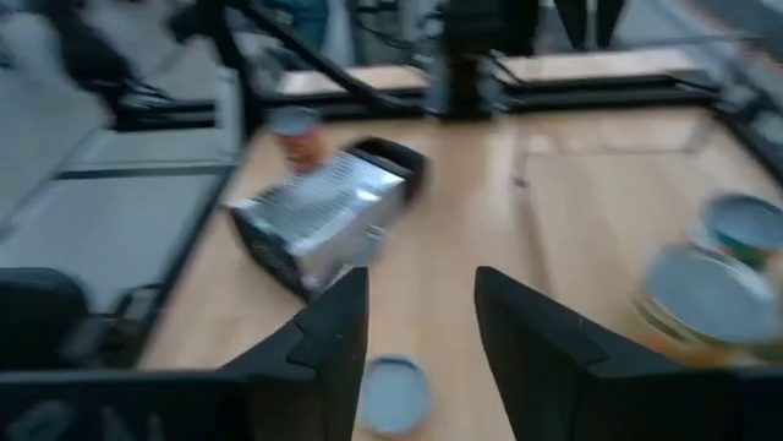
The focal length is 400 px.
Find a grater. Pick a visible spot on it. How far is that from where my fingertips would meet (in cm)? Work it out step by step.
Where the fingertips would meet: pixel (429, 288), depth ≈ 10.9 cm
Grater: pixel (313, 222), depth ≈ 41.7 cm
Forward = object depth − fingertip depth = 41.7 − 10.9 = 30.8 cm
Right of the fingertips ≈ -9.1 cm
Down from the fingertips ≈ -1.6 cm
Distance = √(forward² + right² + down²) = √(30.8² + (-9.1)² + (-1.6)²) = 32.2 cm
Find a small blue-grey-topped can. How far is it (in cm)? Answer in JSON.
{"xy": [740, 218], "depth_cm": 33.1}
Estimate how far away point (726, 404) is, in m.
0.037
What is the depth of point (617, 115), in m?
0.600
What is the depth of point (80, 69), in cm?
64.2
